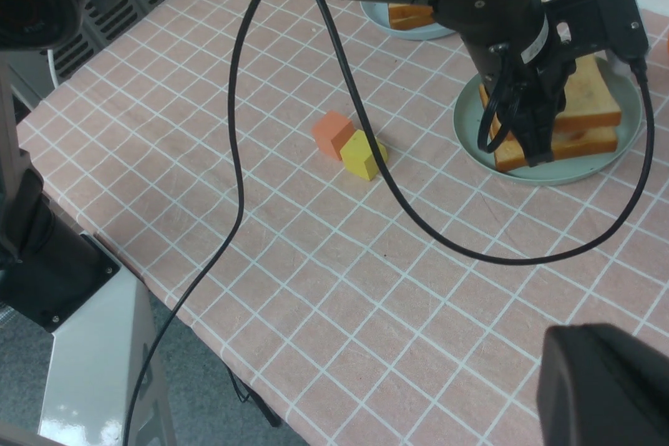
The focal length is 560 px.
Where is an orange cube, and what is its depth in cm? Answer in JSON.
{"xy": [334, 128], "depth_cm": 62.0}
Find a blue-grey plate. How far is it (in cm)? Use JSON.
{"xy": [414, 33], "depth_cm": 72.3}
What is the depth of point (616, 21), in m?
0.412
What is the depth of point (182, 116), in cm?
77.0
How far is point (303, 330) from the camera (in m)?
0.546
